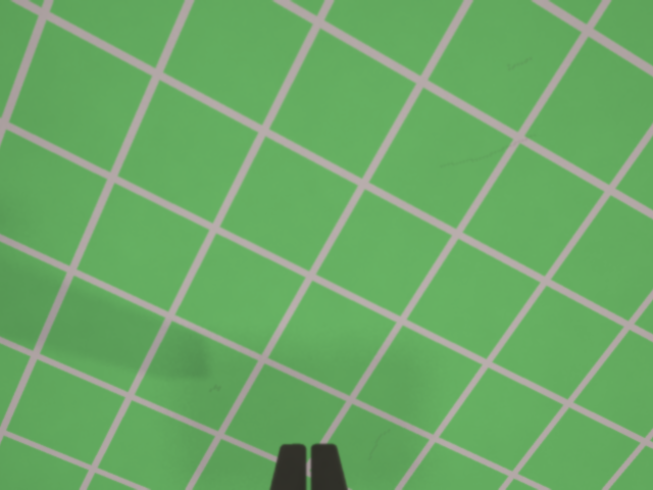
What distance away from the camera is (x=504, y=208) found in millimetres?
149

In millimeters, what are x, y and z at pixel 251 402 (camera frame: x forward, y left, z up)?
(164, 21, -45)

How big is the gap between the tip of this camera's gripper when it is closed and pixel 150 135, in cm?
8.8

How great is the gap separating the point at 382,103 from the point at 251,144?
3.3 cm

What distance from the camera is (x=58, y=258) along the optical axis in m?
0.148

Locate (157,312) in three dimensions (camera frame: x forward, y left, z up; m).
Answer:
(0.154, 0.046, -0.018)

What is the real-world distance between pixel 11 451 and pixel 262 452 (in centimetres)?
7.3

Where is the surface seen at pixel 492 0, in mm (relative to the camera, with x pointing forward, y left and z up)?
(133, -38, 56)

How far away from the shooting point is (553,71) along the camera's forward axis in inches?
5.47

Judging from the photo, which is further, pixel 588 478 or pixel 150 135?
pixel 588 478

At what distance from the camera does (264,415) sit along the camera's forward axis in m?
0.166

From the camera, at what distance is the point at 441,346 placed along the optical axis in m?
0.161

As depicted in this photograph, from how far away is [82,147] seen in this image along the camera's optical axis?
5.50 inches

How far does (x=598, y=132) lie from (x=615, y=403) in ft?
0.261

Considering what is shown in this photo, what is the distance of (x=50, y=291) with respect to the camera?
0.151 m

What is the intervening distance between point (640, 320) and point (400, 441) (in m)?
0.075

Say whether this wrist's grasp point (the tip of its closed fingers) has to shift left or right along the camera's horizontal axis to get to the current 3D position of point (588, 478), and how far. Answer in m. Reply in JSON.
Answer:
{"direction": "right", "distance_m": 0.083}

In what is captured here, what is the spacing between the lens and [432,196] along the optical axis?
0.483ft

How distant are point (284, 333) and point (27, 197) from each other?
7.5 centimetres

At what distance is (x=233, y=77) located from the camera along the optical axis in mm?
136

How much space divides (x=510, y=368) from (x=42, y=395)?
0.132 metres
